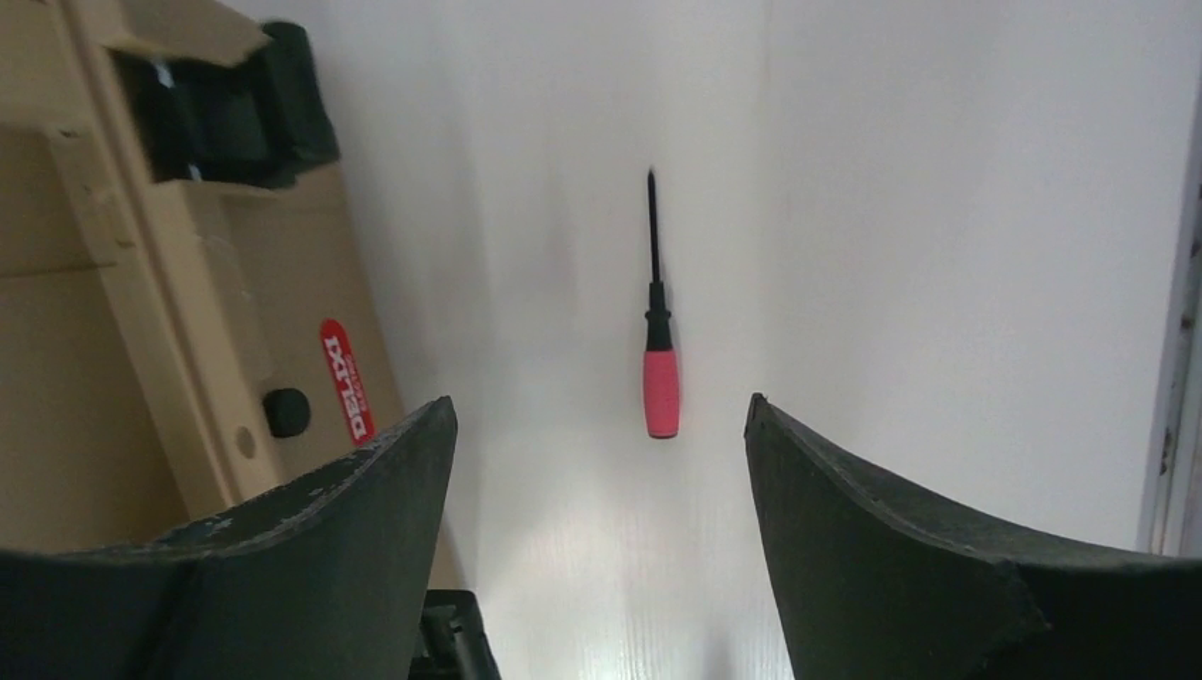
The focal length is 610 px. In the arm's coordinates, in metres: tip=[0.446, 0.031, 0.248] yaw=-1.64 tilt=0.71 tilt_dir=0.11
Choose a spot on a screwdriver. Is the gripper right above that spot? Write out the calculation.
Screwdriver: at (661, 376)
Spot straight below the gripper: (659, 296)
Error right in the image ≈ 0.002 m
Error up in the image ≈ -0.047 m
Image right, in the arm's axes = (cos(yaw), sin(yaw)) = (cos(-1.64), sin(-1.64)) = (-0.069, -0.998)
Image up, in the arm's axes = (-sin(yaw), cos(yaw)) = (0.998, -0.069)
Move = error right × image right + error up × image up = 0.002 × (-0.069, -0.998) + (-0.047) × (0.998, -0.069) = (-0.047, 0.001) m
Target = tip + move = (0.446, 0.031) + (-0.047, 0.001) = (0.399, 0.032) m
Distance to move = √((-0.047)² + 0.001²) = 0.047 m
Lined up (within 0.02 m)? 0.047 ≥ 0.02, so no
